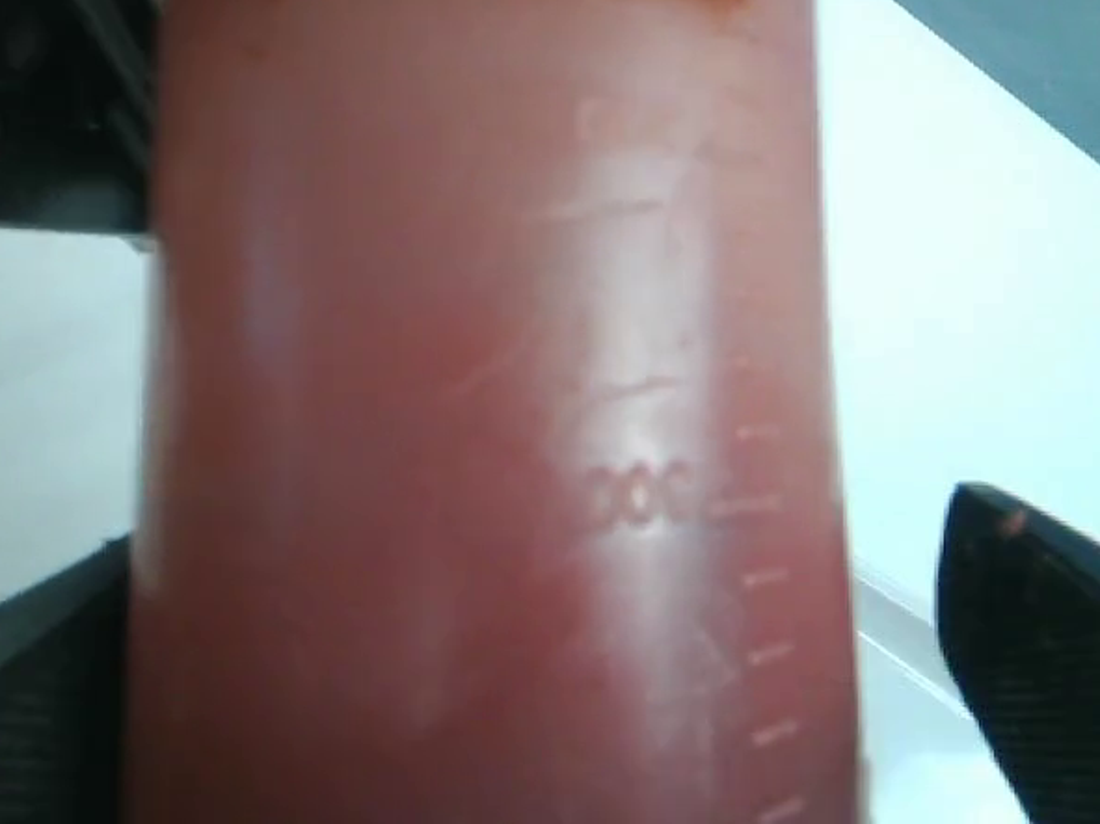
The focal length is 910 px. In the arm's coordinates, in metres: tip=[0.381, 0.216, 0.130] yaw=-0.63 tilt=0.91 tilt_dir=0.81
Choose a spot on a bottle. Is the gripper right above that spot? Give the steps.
Bottle: at (488, 553)
Where the gripper would land: (487, 751)
Offset right in the picture ~ -0.019 m
Offset up in the picture ~ -0.014 m, ignoring height (the point only appears above the landing spot because of the viewpoint)
Picture right, in the arm's axes = (cos(yaw), sin(yaw)) = (cos(-0.63), sin(-0.63)) = (0.808, -0.589)
Picture up, in the arm's axes = (-sin(yaw), cos(yaw)) = (0.589, 0.808)
Move = offset right * picture right + offset up * picture up = -0.019 * (0.808, -0.589) + (-0.014) * (0.589, 0.808) = (-0.024, 0.000) m
Target = tip + move = (0.381, 0.216) + (-0.024, 0.000) = (0.357, 0.216) m
Distance to move = sqrt((-0.024)**2 + 0.000**2) = 0.024 m
Lined up (within 0.02 m)? 0.024 >= 0.02, so no
